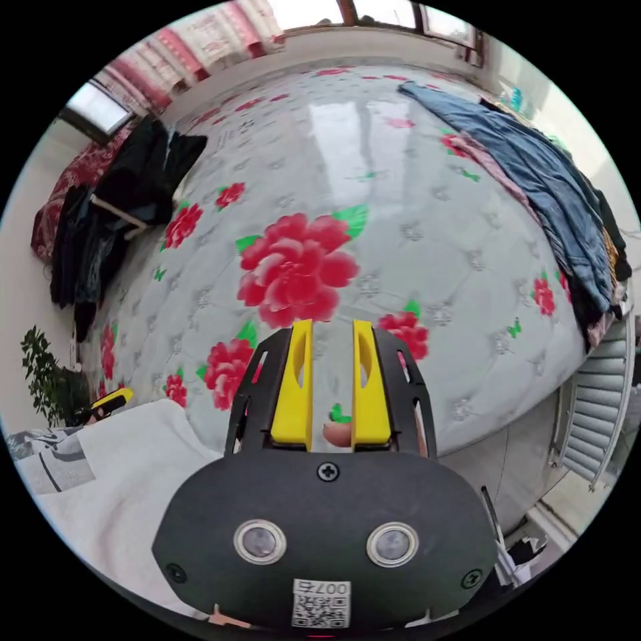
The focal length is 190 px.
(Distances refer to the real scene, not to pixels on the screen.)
The spot at pixel 340,246 and the spot at pixel 292,186 sit about 7 in from each other.
For the spot at pixel 292,186 versus the spot at pixel 389,322, the deeper object is the spot at pixel 292,186.
From the lens, the spot at pixel 256,270 is about 12 in away.
In camera coordinates, the spot at pixel 402,201 has a depth of 10 in.
Measured point to point, the spot at pixel 389,322 and the spot at pixel 430,230 are 7 in apart.
Between the spot at pixel 340,246 and the spot at pixel 191,264, the lens is nearest to the spot at pixel 340,246.
Along the camera's viewing axis, the spot at pixel 430,230 is 10 in out.
